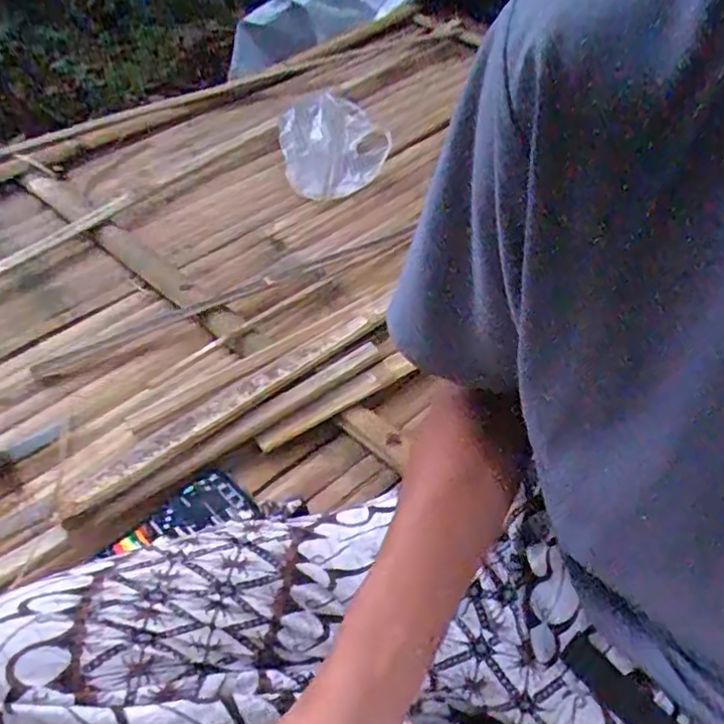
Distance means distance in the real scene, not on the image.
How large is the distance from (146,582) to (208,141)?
0.76 meters

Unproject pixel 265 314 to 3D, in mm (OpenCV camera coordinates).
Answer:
(-118, -59, 785)

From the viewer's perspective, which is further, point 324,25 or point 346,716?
point 324,25

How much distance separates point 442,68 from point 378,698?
1106 mm

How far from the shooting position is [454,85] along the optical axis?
3.787ft

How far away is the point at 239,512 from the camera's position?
0.62 m

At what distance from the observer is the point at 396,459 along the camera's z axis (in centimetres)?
66.2

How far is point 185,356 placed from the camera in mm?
749

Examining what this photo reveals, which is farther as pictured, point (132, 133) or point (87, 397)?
point (132, 133)

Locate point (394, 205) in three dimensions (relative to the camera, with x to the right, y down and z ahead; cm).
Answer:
(4.8, -23.1, 94.7)

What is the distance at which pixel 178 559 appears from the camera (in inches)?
16.68

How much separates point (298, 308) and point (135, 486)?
0.30 meters

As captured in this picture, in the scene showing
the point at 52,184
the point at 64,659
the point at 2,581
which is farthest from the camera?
the point at 52,184

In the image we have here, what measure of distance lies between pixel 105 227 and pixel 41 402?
0.29 metres

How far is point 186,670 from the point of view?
15.00 inches

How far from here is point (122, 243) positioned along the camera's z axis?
0.89 meters

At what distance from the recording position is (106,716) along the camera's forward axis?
0.35 m

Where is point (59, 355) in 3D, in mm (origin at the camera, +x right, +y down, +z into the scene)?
(-353, -8, 747)

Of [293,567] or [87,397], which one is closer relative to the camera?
[293,567]

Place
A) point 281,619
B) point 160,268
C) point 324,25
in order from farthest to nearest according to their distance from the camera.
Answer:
point 324,25, point 160,268, point 281,619

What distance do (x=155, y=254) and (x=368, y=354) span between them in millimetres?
347

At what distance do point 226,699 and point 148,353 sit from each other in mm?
470

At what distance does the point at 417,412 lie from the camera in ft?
2.30
